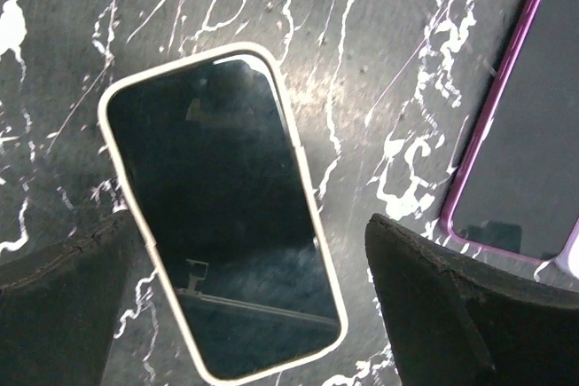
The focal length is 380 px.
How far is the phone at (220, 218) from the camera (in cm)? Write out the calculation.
Real size ≈ 7.5 cm
Endpoints: (147, 243), (311, 188)
Apparent size = sqrt((311 - 147)^2 + (243 - 188)^2) = 173 px
Depth = focal length * real size / apparent size = 380 * 7.5 / 173 = 16.5 cm
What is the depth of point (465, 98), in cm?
18.3
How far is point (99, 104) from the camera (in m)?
0.16
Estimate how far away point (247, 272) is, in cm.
17.4
